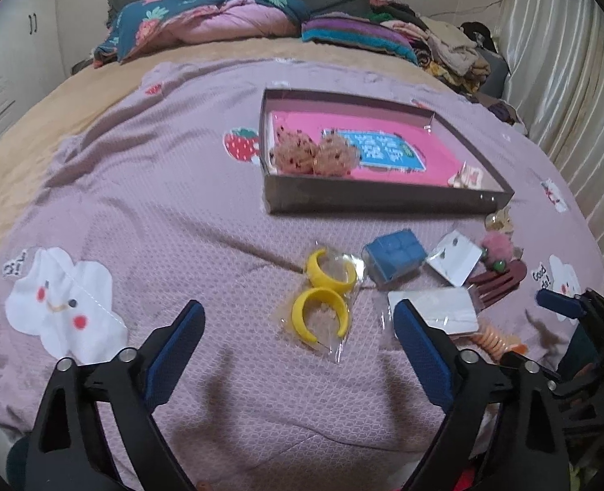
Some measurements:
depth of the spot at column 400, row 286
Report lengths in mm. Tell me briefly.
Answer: Roughly 184 mm.
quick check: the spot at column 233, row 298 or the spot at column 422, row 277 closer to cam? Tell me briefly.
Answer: The spot at column 233, row 298 is in front.
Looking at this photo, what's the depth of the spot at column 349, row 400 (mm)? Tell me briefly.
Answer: About 131 mm.
